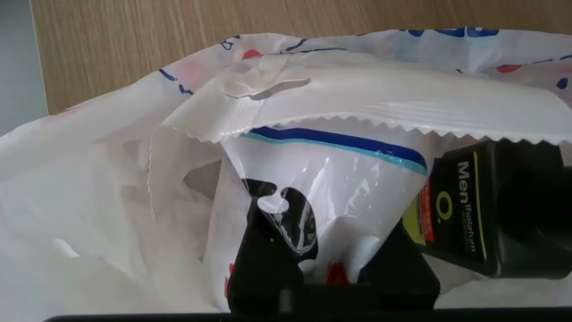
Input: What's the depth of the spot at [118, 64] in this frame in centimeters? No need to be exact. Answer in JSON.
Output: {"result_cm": 23}
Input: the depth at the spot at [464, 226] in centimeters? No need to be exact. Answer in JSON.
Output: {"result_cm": 13}
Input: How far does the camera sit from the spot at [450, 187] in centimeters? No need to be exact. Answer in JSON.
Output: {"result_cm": 14}
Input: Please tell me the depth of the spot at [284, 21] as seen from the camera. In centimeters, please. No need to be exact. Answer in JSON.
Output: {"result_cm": 24}
